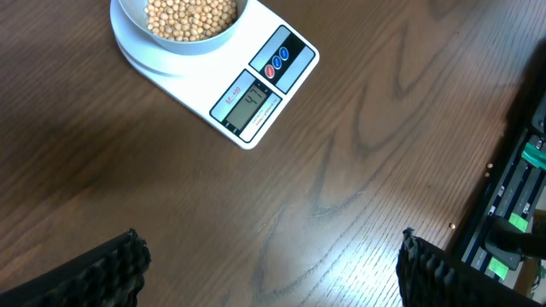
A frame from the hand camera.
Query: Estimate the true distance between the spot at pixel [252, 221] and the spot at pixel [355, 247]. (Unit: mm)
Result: Around 124 millimeters.
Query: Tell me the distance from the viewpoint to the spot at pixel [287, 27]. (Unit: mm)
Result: The spot at pixel [287, 27] sits about 331 millimeters away.
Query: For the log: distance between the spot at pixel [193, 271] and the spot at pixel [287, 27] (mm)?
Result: My estimate is 296 millimeters.
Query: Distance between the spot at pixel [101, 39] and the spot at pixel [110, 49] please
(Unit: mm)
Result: Roughly 16 millimeters in a straight line.
